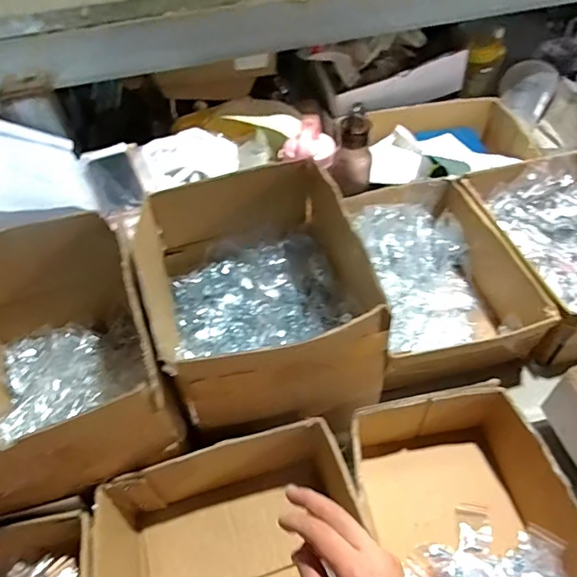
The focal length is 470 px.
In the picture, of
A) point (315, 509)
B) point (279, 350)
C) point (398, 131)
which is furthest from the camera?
point (398, 131)

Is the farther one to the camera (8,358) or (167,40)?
(167,40)

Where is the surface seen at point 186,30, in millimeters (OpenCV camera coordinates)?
(-163, -404, 799)

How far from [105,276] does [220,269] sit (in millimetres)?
175

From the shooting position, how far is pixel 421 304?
770 mm

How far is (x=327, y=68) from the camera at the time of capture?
1.02 metres

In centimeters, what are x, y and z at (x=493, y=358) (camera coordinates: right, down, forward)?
(30.1, 10.5, 69.9)

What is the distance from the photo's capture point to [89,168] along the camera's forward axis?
810mm

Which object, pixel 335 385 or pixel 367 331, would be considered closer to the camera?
pixel 367 331

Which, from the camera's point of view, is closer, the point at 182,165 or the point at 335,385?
the point at 335,385

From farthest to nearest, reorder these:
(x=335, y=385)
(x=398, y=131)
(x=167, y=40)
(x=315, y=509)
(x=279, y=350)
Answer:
(x=398, y=131) → (x=167, y=40) → (x=335, y=385) → (x=279, y=350) → (x=315, y=509)

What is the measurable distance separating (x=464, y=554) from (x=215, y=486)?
0.32 m

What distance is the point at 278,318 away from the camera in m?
0.70

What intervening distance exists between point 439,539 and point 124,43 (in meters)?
0.85

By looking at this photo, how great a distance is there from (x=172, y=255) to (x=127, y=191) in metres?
0.13

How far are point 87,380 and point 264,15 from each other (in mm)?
648

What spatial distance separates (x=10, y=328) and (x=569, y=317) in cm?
81.5

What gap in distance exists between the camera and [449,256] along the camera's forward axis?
0.83 metres

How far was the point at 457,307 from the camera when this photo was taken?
779 millimetres

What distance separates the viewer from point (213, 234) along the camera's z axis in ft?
2.46

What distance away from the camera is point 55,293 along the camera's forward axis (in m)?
0.70

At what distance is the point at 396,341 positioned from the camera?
69.6cm

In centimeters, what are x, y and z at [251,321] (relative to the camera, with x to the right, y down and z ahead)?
(-5.8, 5.3, 73.0)
